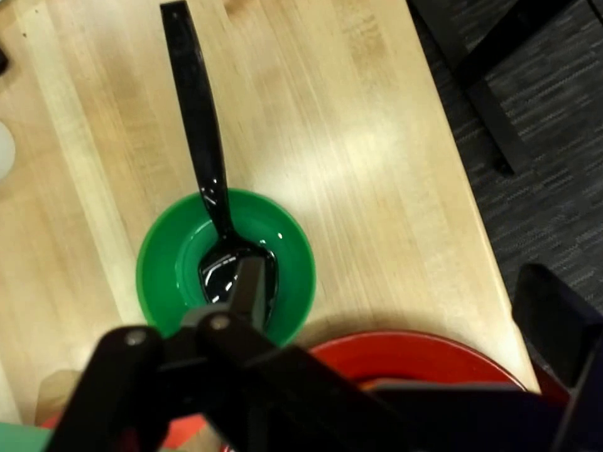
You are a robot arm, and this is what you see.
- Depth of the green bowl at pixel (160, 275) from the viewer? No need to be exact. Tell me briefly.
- The estimated depth of the green bowl at pixel (160, 275) from the camera is 0.33 metres.
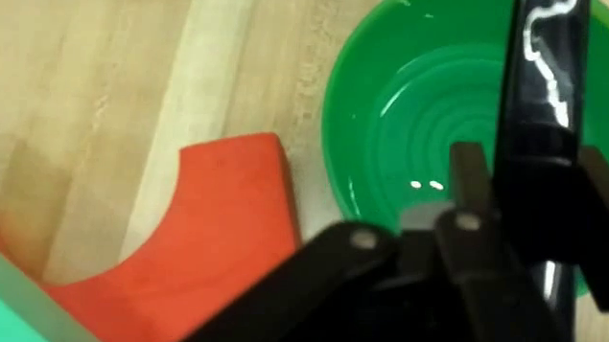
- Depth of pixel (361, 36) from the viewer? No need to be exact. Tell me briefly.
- The estimated depth of pixel (361, 36) from the camera is 0.24 metres.
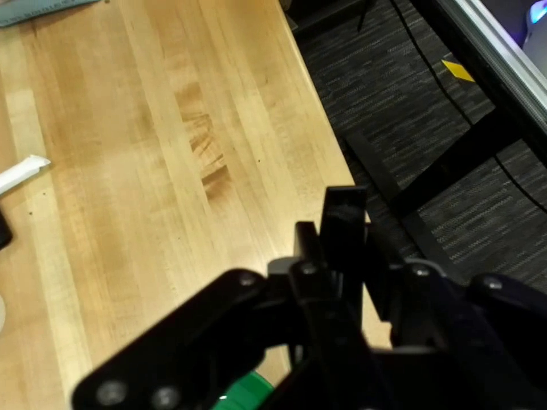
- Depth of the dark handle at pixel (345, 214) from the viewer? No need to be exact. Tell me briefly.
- The estimated depth of the dark handle at pixel (345, 214) from the camera is 0.16 metres.
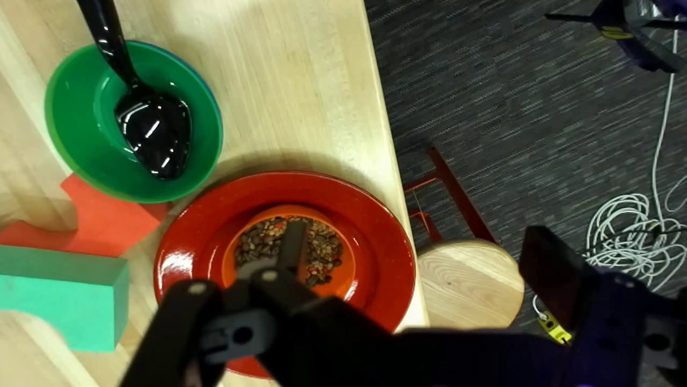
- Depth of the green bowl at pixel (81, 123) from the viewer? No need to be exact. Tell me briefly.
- The estimated depth of the green bowl at pixel (81, 123) from the camera is 0.28 metres.
